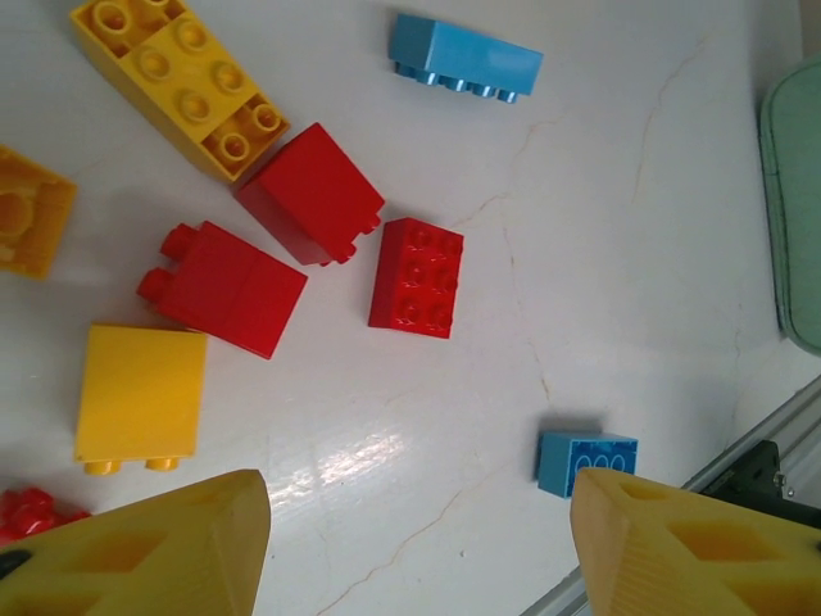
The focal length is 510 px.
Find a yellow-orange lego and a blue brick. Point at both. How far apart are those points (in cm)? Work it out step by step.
Yellow-orange lego: pixel (35, 198), depth ≈ 14.6 cm
Blue brick: pixel (434, 51), depth ≈ 20.4 cm
Gap across the image ≈ 14.0 cm
Depth gap = 20.4 − 14.6 = 5.8 cm
Total distance = √(gap across the image² + depth gap²) = √(14.0² + 5.8²) = 15.2 cm
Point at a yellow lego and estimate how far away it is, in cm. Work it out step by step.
Pixel: (152, 48)
Edge pixels: (141, 109), (213, 37)
Span in pixels = √((213 − 141)² + (109 − 37)²) = 102 px
True span ≈ 3.4 cm
Distance = focal length × true span ÷ span in pixels = 510 × 3.4 ÷ 102 = 17.0 cm
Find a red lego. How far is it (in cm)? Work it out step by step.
Pixel: (228, 291)
Edge pixels: (178, 264), (287, 319)
Span in pixels = √((287 − 178)² + (319 − 264)²) = 122 px
True span ≈ 3.8 cm
Distance = focal length × true span ÷ span in pixels = 510 × 3.8 ÷ 122 = 15.9 cm
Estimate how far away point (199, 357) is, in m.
0.154
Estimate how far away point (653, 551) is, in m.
0.064
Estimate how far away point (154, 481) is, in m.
0.176
